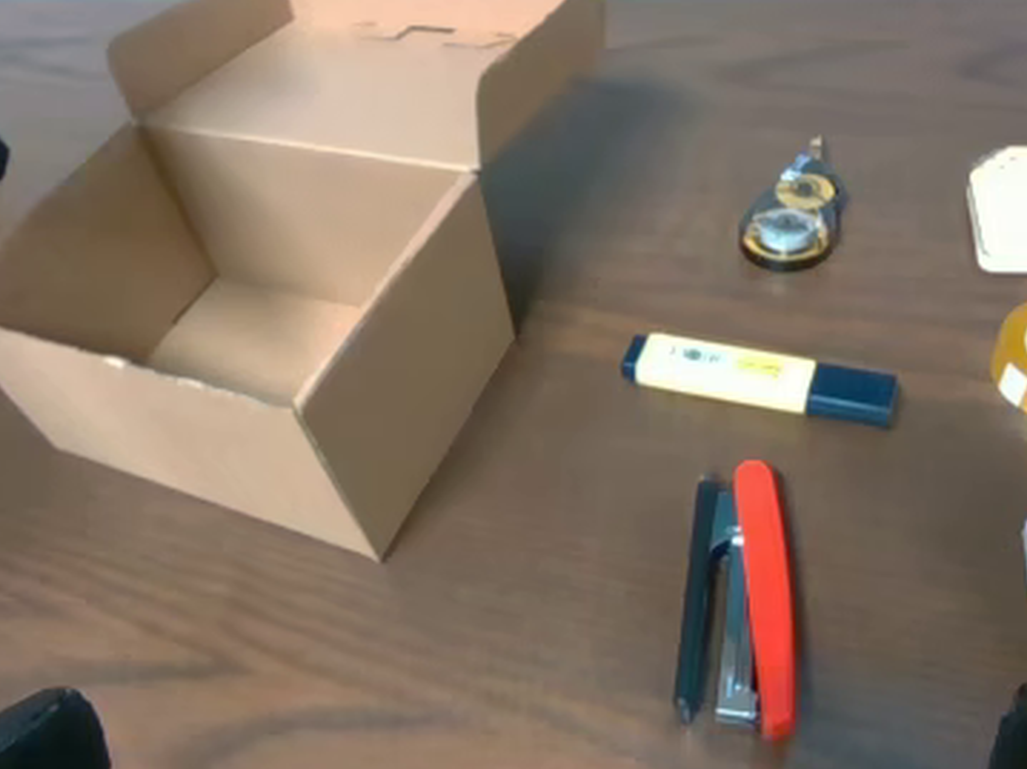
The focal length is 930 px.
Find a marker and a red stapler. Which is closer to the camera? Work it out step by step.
Marker: at (673, 364), depth ~ 40.8 cm
Red stapler: at (736, 530), depth ~ 34.6 cm
Compare the depths: 34.6 < 40.8
Closer to the camera: red stapler
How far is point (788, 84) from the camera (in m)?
0.55
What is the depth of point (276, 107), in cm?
44.7
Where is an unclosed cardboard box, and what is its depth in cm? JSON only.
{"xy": [236, 321], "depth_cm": 49.5}
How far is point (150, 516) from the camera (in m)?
0.42
